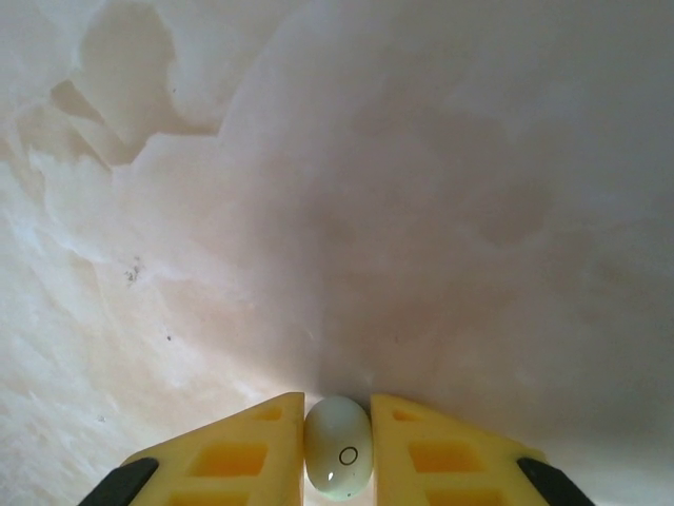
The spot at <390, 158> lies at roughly 7 centimetres from the camera.
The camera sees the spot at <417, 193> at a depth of 7 centimetres.
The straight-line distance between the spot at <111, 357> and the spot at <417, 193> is 12 centimetres.
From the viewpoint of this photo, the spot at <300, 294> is 9 centimetres away.
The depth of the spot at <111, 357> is 13 centimetres.
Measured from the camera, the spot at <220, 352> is 11 centimetres away.
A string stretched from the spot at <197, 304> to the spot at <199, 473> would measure 5 centimetres.
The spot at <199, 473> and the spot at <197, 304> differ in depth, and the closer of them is the spot at <199, 473>.
